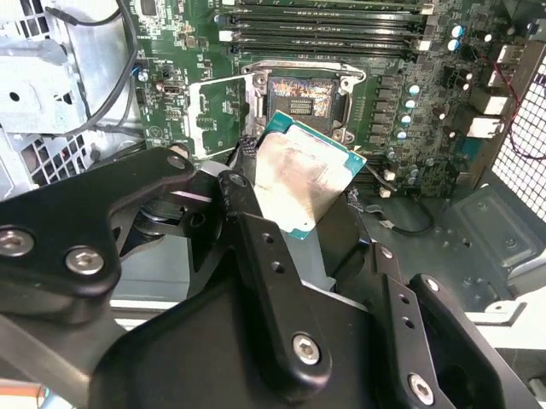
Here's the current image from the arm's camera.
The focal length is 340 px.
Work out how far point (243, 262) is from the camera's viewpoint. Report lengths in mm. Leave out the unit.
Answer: 80
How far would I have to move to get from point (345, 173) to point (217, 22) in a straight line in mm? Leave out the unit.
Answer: 176
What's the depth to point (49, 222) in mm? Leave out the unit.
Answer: 63
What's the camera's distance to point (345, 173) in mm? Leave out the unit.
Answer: 144
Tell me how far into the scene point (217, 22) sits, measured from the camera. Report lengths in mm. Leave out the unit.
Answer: 250
